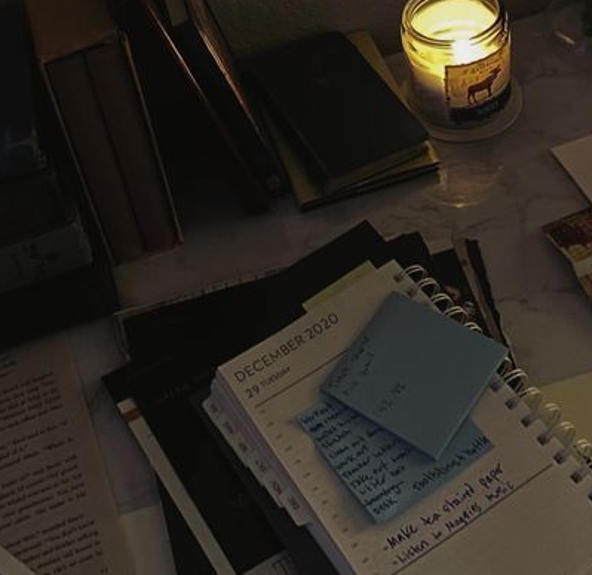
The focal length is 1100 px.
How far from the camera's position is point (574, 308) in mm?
884

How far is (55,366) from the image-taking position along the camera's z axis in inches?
35.0

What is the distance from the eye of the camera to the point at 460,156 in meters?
0.99

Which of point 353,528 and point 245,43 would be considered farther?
point 245,43

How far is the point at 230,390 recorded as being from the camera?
80 cm

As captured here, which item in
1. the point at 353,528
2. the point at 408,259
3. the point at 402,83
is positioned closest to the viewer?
the point at 353,528

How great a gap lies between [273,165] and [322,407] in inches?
9.5

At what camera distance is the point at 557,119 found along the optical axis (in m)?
1.01

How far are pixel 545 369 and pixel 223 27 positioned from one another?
45 cm

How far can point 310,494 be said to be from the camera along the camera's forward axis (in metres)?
0.75

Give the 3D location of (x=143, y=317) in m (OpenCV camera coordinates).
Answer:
(-0.13, 0.02, 0.89)

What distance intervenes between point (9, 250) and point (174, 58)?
7.7 inches

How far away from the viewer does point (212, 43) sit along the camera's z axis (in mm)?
862

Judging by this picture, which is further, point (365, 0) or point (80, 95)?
point (365, 0)

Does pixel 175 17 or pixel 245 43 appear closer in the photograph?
pixel 175 17

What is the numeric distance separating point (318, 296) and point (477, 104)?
9.8 inches

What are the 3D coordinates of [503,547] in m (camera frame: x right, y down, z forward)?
(0.14, 0.17, 0.73)

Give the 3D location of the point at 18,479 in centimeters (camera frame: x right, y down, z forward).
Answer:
(-21, 15, 83)

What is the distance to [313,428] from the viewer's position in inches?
30.6

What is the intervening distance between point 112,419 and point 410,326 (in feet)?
0.80

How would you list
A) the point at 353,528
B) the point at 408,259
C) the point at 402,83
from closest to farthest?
the point at 353,528 < the point at 408,259 < the point at 402,83

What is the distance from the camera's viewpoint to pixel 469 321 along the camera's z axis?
856mm

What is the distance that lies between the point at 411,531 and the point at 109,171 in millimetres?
368
